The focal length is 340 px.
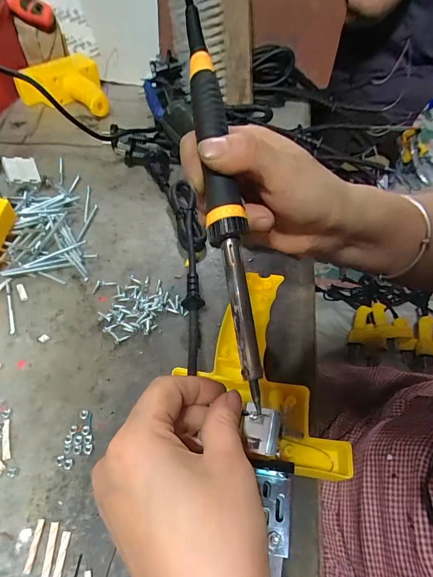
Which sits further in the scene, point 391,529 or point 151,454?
point 391,529

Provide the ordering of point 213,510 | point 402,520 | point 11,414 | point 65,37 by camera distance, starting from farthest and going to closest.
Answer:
point 65,37 → point 402,520 → point 11,414 → point 213,510

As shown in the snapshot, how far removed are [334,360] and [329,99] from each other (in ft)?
2.83

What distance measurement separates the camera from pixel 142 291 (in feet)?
1.09

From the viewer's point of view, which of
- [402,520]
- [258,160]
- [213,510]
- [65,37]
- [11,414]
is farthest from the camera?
[65,37]

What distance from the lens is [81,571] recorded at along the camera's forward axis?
0.556ft

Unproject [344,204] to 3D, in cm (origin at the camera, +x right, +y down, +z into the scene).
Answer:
(8.1, -5.0, 24.3)

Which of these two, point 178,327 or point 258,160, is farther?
point 178,327

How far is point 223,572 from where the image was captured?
9.7 centimetres

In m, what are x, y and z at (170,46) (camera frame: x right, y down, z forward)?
(-0.079, -0.374, 0.638)

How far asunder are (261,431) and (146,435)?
89 mm

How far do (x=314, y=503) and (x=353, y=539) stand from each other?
170 mm

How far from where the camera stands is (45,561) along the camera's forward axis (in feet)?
0.56

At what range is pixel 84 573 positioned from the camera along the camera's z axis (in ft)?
0.55

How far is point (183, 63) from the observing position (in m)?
0.62

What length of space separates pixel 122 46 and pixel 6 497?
0.68m

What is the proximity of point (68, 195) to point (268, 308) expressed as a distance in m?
0.29

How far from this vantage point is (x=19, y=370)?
10.57 inches

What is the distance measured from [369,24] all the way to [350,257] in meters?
0.83

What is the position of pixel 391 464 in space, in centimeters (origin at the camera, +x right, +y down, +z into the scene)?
(16.7, 17.1, 31.0)

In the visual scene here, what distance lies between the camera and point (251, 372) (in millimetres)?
194

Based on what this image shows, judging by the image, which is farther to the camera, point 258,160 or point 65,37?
point 65,37

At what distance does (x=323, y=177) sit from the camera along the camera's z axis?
9.15 inches
